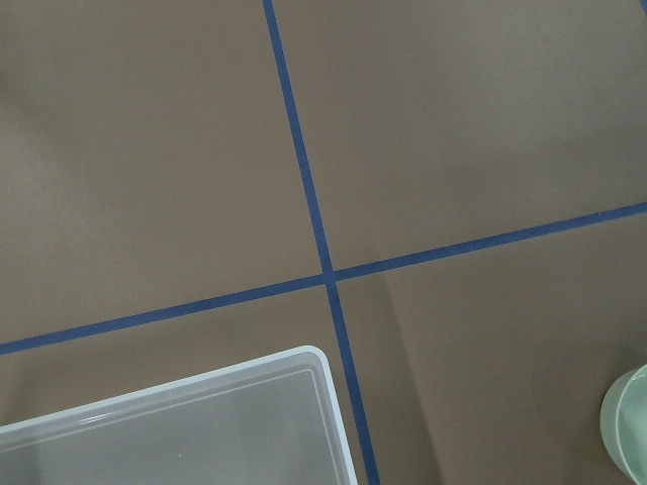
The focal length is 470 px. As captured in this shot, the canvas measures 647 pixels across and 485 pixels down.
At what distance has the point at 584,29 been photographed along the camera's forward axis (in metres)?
0.50

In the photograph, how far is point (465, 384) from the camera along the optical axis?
0.42 meters

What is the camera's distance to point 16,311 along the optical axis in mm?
436

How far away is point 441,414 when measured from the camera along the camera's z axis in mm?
411

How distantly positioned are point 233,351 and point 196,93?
10.44 inches

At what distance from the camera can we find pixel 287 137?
0.47 meters

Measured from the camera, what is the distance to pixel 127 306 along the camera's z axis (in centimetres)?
43.6

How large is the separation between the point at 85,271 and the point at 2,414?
14.3 centimetres

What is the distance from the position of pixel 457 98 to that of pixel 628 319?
26.6 cm

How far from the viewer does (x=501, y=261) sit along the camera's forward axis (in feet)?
1.45

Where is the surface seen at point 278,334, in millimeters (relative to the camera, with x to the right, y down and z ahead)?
(-41, 82, 428)

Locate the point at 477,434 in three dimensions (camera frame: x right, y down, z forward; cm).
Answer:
(13.3, 16.4, 40.6)

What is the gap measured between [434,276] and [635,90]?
29.1 centimetres

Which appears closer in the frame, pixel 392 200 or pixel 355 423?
pixel 355 423

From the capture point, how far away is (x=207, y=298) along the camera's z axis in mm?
437

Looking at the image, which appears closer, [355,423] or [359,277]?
[355,423]

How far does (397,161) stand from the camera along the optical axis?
46.7 centimetres

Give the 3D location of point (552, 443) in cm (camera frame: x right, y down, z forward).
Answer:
(19.7, 17.1, 40.4)

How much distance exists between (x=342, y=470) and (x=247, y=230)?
23.0 centimetres

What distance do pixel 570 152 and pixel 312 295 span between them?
0.29 metres

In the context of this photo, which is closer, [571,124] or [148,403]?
[148,403]
